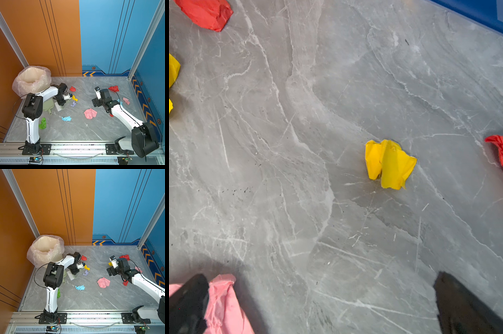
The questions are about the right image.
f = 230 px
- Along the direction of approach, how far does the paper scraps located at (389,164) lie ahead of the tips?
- Around 15.2 cm.
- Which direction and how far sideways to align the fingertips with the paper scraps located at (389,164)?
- 7.5 cm right.
